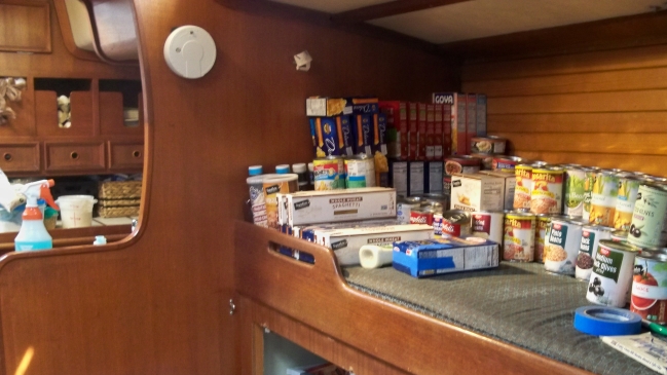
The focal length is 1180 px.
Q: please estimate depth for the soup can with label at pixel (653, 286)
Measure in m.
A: 1.75 meters
